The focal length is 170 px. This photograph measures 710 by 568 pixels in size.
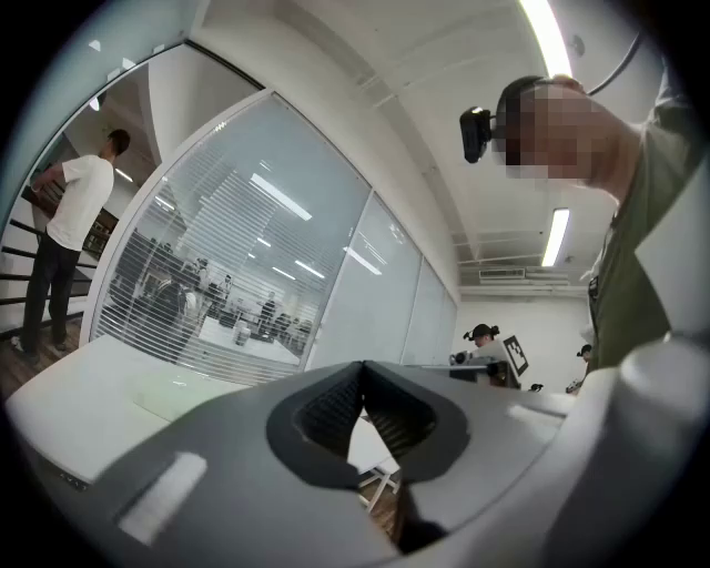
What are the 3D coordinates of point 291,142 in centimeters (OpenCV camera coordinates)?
(-40.9, -87.3, 83.5)

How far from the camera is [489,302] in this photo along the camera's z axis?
2901mm

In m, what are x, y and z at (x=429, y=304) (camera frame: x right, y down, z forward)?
(0.983, 0.313, 2.117)

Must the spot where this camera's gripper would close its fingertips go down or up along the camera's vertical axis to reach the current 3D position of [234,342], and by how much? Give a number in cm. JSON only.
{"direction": "down", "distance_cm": 23.8}

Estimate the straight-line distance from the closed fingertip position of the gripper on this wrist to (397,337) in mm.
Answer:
1586

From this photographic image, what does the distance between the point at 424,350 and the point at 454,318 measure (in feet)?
4.719

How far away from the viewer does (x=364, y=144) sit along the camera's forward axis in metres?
1.265

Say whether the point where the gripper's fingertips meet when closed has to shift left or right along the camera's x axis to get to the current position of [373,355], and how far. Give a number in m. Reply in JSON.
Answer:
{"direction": "right", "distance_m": 0.133}

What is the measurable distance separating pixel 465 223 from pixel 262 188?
2.857 meters

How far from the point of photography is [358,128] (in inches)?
47.98

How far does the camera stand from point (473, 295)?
317.4 cm

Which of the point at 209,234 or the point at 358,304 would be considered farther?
the point at 358,304

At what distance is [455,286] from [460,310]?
60.4 centimetres

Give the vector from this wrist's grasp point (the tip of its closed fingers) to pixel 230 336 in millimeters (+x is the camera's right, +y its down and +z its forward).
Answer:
(-601, 209, 548)

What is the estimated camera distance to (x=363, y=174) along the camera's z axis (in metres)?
1.253

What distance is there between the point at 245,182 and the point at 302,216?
1.183 feet

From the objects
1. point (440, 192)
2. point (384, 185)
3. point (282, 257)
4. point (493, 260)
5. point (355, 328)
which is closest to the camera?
point (282, 257)

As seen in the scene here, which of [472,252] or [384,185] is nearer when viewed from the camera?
[384,185]

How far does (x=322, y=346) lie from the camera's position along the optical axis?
98.6cm

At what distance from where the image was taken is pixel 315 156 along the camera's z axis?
0.964 meters

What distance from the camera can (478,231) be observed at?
96.51 inches

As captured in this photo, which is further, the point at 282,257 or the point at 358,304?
the point at 358,304

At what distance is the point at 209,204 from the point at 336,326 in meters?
0.978

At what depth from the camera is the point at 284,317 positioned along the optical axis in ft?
2.786

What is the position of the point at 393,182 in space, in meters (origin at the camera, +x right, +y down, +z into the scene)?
(0.379, -1.014, 1.552)

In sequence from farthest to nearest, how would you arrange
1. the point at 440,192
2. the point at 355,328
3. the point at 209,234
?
the point at 440,192 > the point at 355,328 > the point at 209,234

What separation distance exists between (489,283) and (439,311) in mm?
1418
